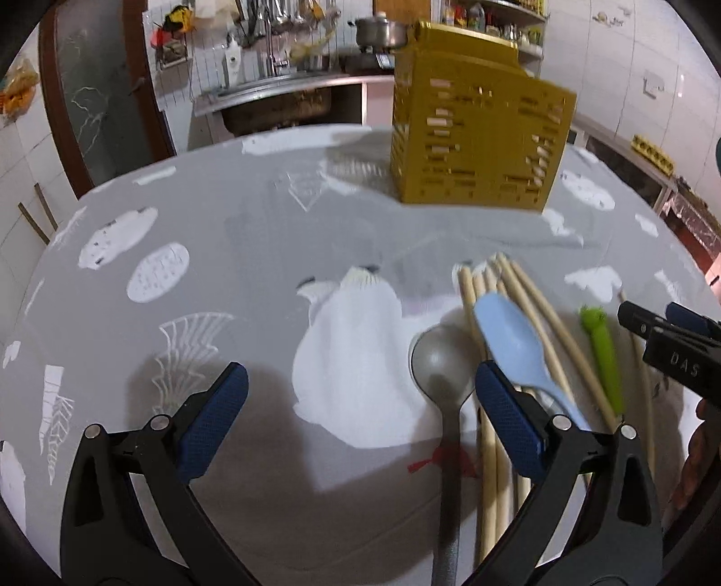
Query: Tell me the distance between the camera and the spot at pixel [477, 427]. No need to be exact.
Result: 11 cm
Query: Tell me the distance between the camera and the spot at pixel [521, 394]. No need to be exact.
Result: 8 cm
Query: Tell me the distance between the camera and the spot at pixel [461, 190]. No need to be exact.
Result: 22 cm
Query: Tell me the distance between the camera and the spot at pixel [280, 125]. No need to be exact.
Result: 90 cm
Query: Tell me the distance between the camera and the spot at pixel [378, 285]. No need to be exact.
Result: 17 cm
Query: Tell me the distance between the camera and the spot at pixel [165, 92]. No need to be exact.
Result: 83 cm
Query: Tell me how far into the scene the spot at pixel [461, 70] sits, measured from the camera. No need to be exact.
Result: 14 cm
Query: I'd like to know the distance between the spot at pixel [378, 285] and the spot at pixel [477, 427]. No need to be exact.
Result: 10 cm
